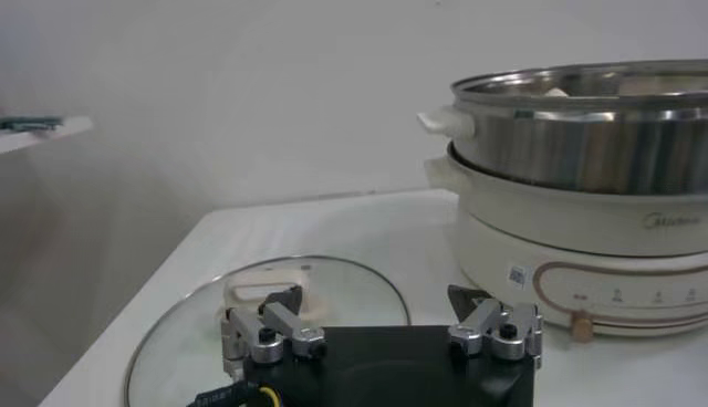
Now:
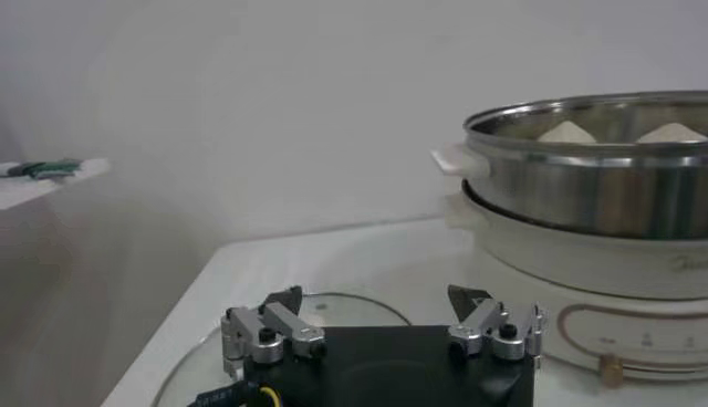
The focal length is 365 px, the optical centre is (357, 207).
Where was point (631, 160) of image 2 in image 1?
[614, 115]
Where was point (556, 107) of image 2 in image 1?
[546, 76]
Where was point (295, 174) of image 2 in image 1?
[284, 140]
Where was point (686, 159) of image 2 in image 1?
[668, 113]
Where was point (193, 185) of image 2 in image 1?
[179, 148]
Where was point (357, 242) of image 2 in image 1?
[345, 210]
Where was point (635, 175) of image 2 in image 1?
[618, 129]
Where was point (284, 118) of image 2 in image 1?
[273, 82]
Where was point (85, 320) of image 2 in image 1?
[69, 283]
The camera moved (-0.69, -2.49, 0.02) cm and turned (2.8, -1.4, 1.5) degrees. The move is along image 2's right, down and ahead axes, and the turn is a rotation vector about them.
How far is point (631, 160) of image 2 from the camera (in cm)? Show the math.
Same point in image 1: (614, 115)
Lens distortion: small
Corrected for the turn = (614, 115) rotated by (-2.8, 1.4, -1.5) degrees = (622, 125)
Parallax in y = 125 - 160 = -35 px
Pixels from centre = 125 - 207 = -82 px
Depth = (focal length · move down - pixels from centre · move ahead) / parallax = (365 · (-2.49) - (-82) · 0.02) / (-35) = (-908.85 - (-1.64)) / (-35) = -907.21 / (-35) = 25.9 cm
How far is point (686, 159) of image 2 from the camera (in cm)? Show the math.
Same point in image 1: (668, 113)
Lens distortion: small
Corrected for the turn = (668, 113) rotated by (-2.8, 1.4, -1.5) degrees = (677, 122)
Parallax in y = 122 - 159 = -37 px
Pixels from centre = 122 - 207 = -85 px
Depth = (focal length · move down - pixels from centre · move ahead) / parallax = (365 · (-2.49) - (-85) · 0.02) / (-37) = (-908.85 - (-1.7)) / (-37) = -907.15 / (-37) = 24.5 cm
